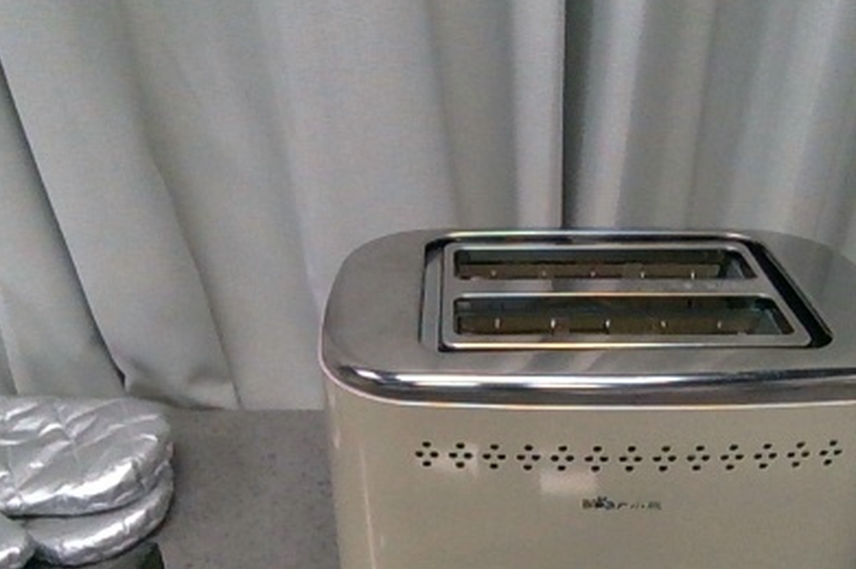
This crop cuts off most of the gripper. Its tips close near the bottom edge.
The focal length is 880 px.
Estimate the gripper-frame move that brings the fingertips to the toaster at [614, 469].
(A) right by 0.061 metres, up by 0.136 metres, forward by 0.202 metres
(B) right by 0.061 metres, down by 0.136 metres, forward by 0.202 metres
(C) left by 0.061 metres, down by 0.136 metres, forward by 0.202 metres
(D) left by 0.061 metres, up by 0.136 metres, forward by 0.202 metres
(B) right by 0.061 metres, down by 0.136 metres, forward by 0.202 metres
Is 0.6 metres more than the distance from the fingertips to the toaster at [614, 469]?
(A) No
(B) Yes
(B) Yes
